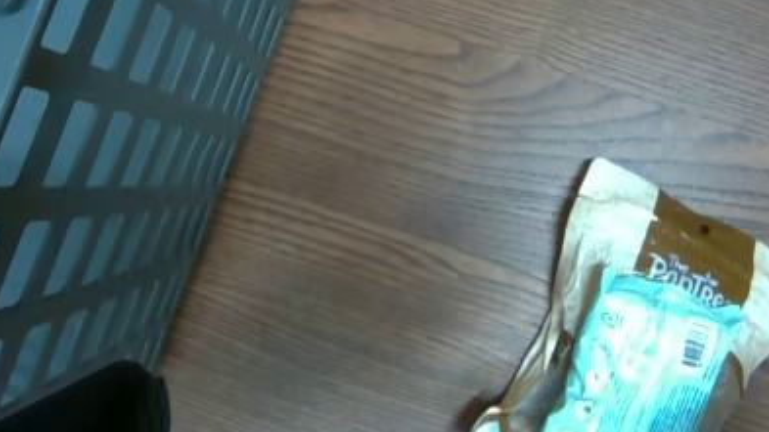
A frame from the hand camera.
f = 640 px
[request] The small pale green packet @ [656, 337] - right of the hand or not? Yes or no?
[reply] yes
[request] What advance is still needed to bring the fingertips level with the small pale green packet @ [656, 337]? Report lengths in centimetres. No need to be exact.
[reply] I'd say 19 centimetres.
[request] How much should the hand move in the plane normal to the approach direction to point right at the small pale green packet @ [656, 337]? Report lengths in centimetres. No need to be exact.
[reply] The gripper should go 10 centimetres right and 15 centimetres down.
